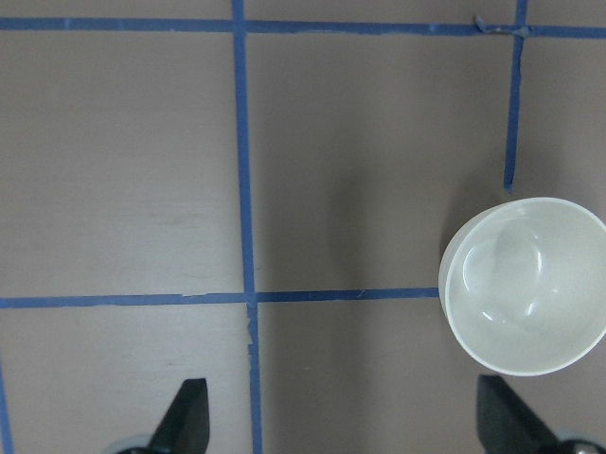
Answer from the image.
Prompt: Tell me the distance from the viewpoint to the surface at (461, 342). (Unit: millimeters) A rough figure will do.
Response: ~354 millimeters

Prompt: Please estimate how far the surface at (380, 173) lies from the surface at (461, 342). (Unit: millimeters) A rough figure will do.
Response: ~160 millimeters

Prompt: Depth to the surface at (350, 390), please. (Unit: millimeters) A rough figure will do.
Response: ~434 millimeters

Prompt: Taking depth into account, what's the distance between the surface at (558, 158) and the surface at (220, 113)? (Unit: millimeters) A rough figure will do.
Response: ~312 millimeters

Prompt: Please report the distance between the lens and the surface at (558, 158). (Unit: millimeters) A rough figure will do.
Response: ~408 millimeters

